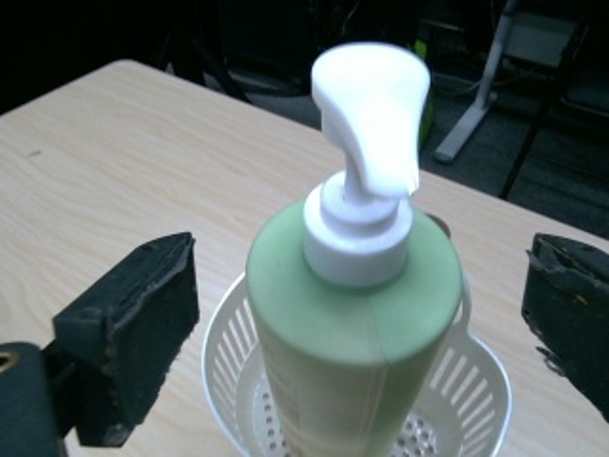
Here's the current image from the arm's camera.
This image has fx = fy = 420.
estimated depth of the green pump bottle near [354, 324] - 0.13 metres
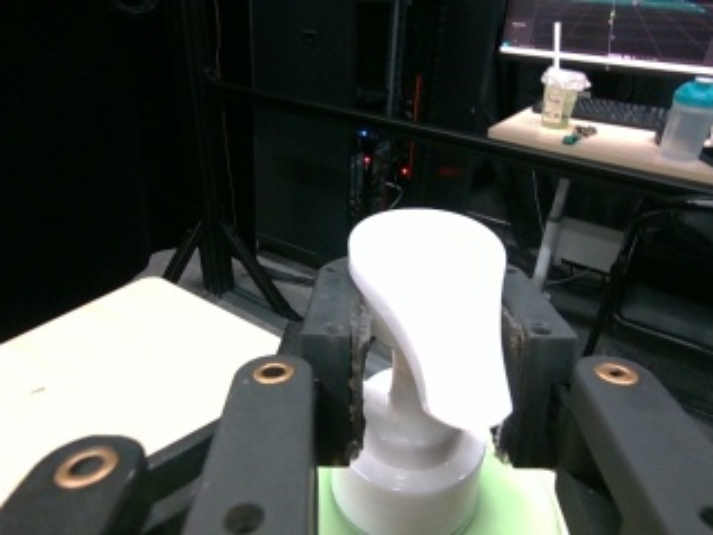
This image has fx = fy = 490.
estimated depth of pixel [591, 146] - 1.04 metres
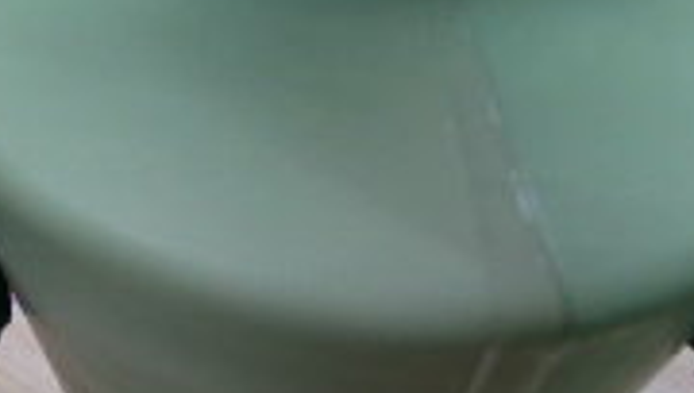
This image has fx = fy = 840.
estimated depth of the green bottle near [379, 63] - 0.06 metres
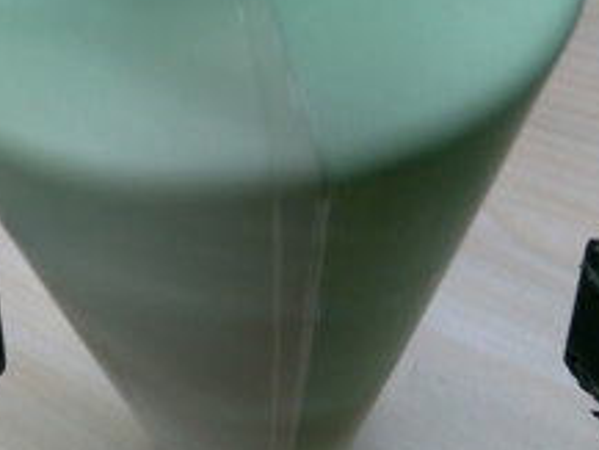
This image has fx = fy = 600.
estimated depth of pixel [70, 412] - 0.21 metres
